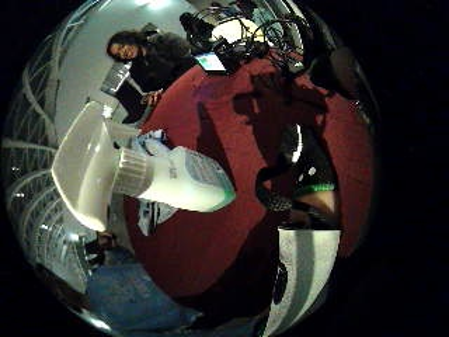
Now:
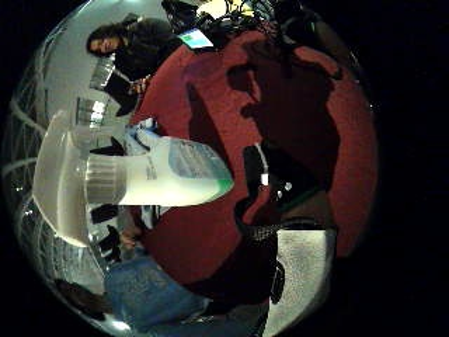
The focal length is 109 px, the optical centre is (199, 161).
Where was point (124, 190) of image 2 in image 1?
[150, 183]
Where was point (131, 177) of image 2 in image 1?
[155, 174]
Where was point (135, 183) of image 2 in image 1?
[157, 179]
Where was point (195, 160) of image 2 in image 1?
[205, 170]
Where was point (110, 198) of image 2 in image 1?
[134, 189]
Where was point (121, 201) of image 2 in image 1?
[142, 194]
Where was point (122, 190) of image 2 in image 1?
[149, 183]
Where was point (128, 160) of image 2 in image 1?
[152, 159]
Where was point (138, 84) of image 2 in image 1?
[150, 96]
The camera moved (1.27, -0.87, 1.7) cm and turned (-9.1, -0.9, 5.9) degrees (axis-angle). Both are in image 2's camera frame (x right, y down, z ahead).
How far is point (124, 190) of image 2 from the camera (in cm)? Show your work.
Same point in image 1: (150, 183)
Lens distortion: too large to triangulate
Depth by eye ≈ 5.4 cm
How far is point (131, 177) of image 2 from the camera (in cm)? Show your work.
Same point in image 1: (155, 174)
Lens distortion: too large to triangulate
Depth by eye ≈ 5.8 cm
